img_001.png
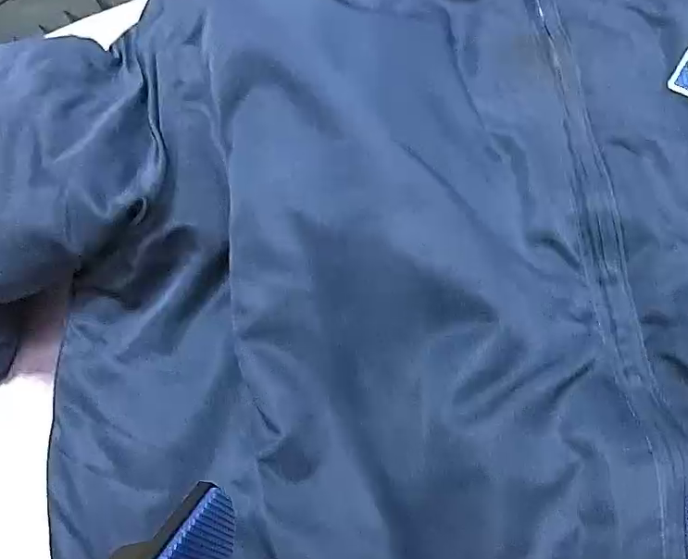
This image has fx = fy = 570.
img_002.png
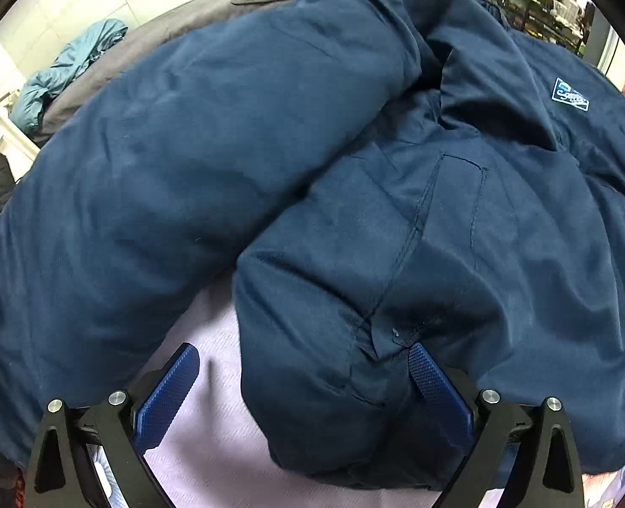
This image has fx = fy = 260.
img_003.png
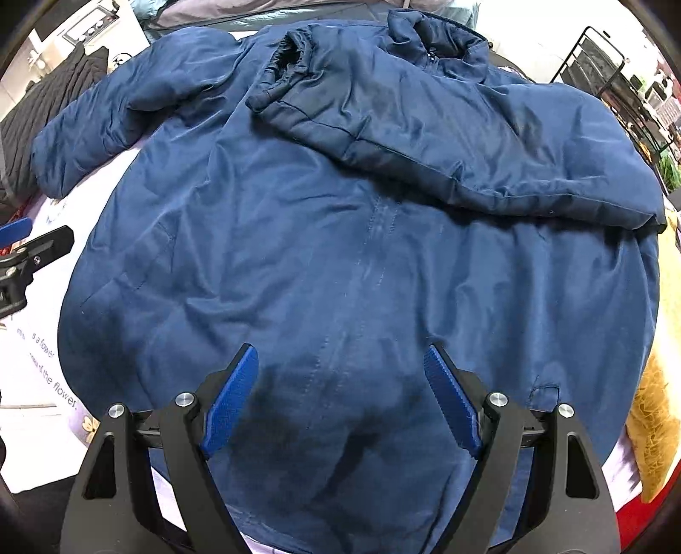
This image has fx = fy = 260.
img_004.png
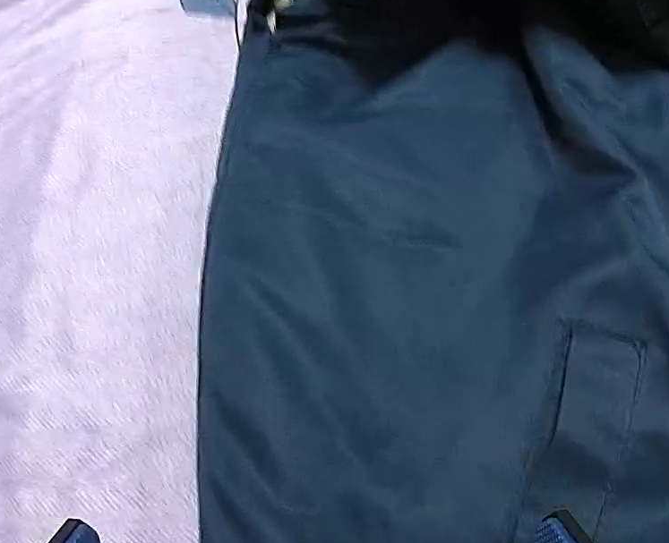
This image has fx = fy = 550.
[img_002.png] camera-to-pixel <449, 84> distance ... 14 centimeters
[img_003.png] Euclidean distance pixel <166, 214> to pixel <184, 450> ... 20 centimeters
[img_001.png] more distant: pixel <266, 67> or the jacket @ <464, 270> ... pixel <266, 67>
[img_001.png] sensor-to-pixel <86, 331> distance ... 26 centimeters
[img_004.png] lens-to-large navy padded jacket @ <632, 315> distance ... 14 centimeters
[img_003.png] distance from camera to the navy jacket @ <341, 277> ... 17 centimeters
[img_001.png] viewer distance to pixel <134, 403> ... 24 centimeters
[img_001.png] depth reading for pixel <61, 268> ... 24 centimeters
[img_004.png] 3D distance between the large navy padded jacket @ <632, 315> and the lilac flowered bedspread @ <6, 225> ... 24 centimeters
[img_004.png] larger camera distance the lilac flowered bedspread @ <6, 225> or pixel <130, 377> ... the lilac flowered bedspread @ <6, 225>
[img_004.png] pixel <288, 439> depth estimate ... 13 centimeters
